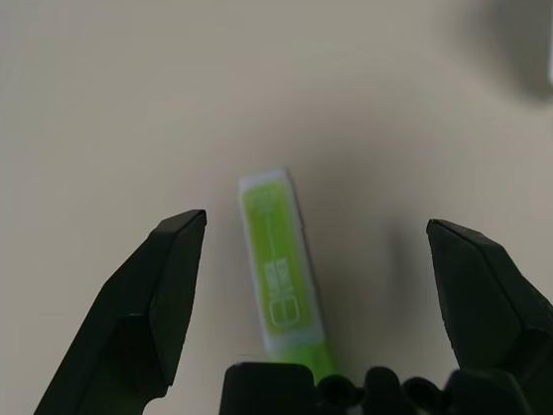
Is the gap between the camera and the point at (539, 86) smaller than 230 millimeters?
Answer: Yes
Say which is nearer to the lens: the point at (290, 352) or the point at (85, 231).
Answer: The point at (290, 352) is closer.
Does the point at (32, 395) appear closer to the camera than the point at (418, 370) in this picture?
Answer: No
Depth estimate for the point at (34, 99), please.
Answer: That's 231 millimeters.
